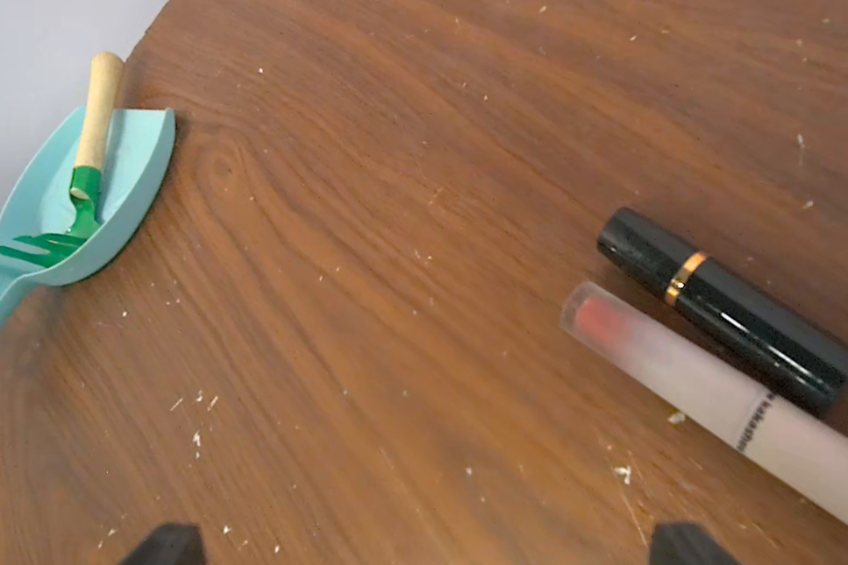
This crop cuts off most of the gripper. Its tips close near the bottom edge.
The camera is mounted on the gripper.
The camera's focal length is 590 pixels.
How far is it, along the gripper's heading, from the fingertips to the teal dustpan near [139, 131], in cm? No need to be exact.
The teal dustpan near [139, 131]: 33 cm.
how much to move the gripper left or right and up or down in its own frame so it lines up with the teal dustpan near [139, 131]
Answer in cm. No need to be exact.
Move 18 cm to the left and 4 cm down.
